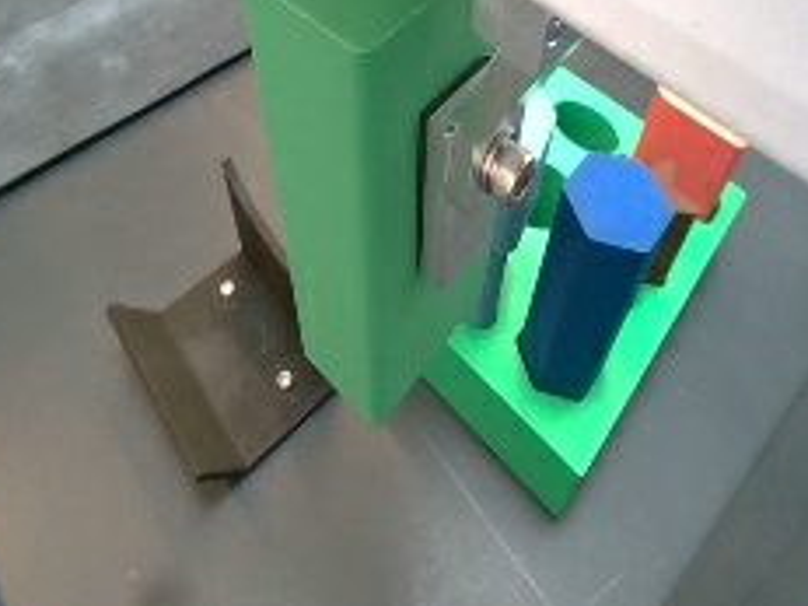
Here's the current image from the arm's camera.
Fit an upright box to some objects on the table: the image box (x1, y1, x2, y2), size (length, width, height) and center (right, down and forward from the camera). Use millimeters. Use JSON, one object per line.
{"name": "black metal bracket", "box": [108, 161, 332, 480], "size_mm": [117, 104, 50], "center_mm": [-118, 23, 359]}

